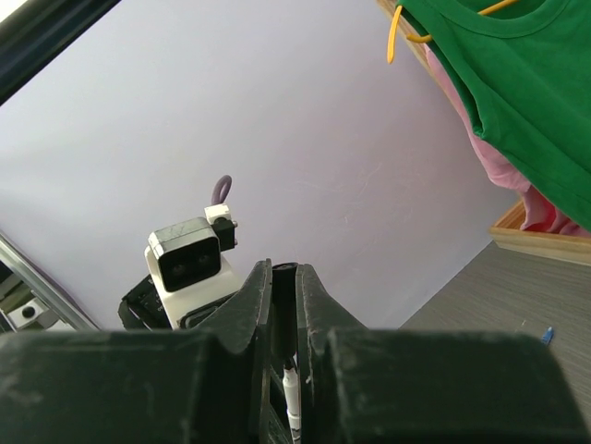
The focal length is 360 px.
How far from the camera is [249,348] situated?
0.208 ft

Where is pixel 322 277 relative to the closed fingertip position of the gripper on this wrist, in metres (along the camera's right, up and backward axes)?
(0.078, -0.104, -0.707)

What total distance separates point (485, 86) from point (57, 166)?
79.0cm

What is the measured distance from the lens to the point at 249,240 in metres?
0.83

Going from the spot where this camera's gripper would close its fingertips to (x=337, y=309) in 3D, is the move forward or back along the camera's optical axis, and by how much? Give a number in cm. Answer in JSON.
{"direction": "back", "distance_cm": 5.6}

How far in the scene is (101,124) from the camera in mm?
752

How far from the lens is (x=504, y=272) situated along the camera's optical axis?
28.35 inches

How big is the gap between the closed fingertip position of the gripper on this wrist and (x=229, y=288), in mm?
128

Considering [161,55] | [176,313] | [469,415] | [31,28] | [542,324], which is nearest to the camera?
[469,415]

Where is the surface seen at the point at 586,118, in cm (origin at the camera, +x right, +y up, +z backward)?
(35.0, 12.7, -42.4)

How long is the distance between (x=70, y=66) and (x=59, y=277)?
44.1cm

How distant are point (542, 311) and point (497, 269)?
0.554ft

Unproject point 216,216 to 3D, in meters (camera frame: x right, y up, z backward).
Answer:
(-0.054, 0.007, -0.263)

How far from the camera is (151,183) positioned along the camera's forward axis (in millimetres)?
780

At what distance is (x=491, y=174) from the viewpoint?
0.55 meters

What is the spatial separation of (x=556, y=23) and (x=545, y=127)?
4.59 inches

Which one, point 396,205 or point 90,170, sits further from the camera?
point 396,205

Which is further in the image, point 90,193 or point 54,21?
point 54,21

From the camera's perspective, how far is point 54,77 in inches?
28.74

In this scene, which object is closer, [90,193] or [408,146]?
[90,193]

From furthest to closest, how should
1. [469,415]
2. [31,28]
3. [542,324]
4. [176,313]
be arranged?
[31,28] > [542,324] > [176,313] > [469,415]

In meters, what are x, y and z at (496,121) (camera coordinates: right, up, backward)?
(0.246, 0.125, -0.430)

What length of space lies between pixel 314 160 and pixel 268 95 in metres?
0.17

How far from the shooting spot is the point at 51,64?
0.73m

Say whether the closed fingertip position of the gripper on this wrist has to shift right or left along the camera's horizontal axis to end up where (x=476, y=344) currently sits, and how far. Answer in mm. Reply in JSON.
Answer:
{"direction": "right", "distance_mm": 19}

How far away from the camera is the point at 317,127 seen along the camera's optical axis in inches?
32.09

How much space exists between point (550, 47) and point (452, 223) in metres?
0.51
